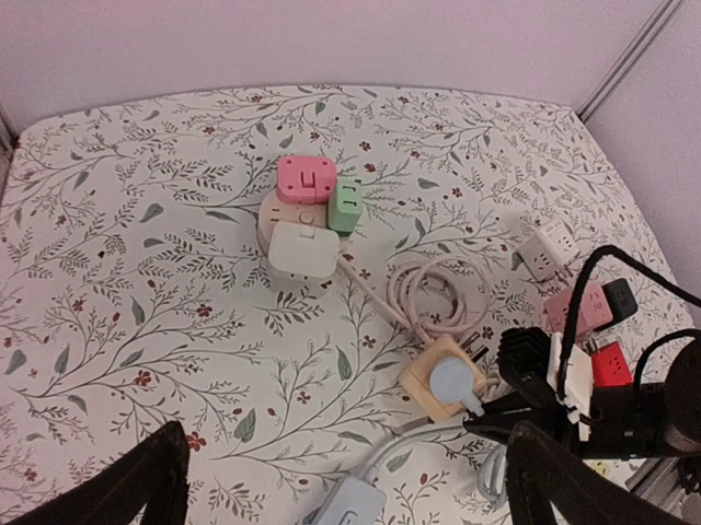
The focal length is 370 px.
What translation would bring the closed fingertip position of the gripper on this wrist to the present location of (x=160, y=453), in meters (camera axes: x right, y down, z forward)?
(-0.047, -0.004, -0.016)

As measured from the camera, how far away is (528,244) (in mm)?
451

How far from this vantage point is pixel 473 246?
18.19 inches

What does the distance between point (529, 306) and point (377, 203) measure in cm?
23.7

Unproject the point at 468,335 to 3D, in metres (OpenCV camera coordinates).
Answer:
(0.137, 0.088, 0.401)

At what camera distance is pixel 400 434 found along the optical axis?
0.333m

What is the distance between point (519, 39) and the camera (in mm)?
544

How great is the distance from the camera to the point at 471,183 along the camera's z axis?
51.7 cm

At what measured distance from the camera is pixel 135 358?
1.008ft

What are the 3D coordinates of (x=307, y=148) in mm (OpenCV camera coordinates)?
(-52, -144, 475)

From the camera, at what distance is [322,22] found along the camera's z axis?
0.447 metres

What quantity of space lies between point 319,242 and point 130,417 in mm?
247

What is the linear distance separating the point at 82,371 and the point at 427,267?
388 mm

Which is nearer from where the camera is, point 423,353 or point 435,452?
point 423,353

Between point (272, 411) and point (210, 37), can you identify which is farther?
point (210, 37)

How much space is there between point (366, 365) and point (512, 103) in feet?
2.005

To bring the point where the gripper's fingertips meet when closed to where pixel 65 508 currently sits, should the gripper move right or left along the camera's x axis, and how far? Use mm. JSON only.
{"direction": "left", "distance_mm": 55}

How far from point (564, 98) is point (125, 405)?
98.4cm

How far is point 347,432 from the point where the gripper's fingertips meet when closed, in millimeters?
257

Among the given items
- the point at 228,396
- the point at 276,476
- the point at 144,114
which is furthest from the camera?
the point at 144,114

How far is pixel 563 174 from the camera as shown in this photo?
0.598 m

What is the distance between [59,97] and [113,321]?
35.0 centimetres

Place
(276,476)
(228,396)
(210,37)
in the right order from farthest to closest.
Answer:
1. (210,37)
2. (228,396)
3. (276,476)

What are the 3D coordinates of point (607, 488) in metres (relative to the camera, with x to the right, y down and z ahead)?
(0.055, 0.048, 0.054)

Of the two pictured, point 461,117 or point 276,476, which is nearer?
point 276,476

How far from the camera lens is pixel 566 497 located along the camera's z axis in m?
0.061

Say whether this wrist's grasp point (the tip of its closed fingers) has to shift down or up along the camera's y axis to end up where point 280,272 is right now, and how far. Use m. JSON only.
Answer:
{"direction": "up", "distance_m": 0.038}
